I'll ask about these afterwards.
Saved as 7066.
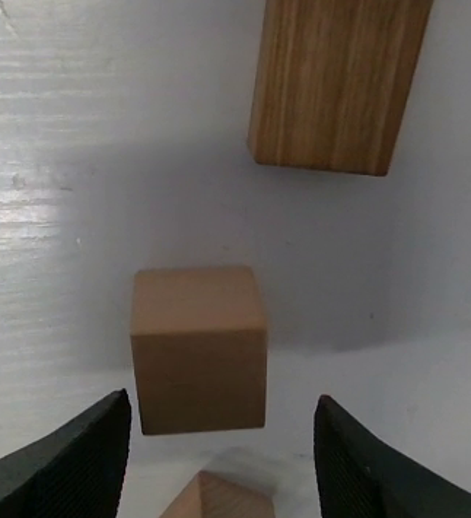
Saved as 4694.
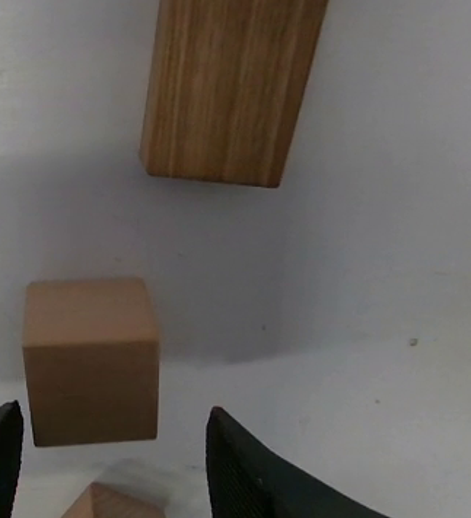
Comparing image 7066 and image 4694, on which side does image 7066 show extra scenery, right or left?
Left.
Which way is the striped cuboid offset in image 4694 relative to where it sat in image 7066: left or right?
Left.
